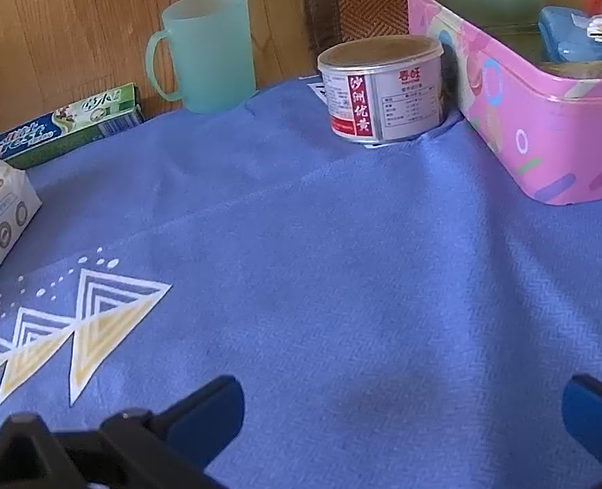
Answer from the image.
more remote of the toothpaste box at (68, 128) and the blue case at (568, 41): The toothpaste box
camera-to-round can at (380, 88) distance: 0.289 meters
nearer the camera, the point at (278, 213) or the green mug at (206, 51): The point at (278, 213)
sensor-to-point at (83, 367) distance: 0.208 meters
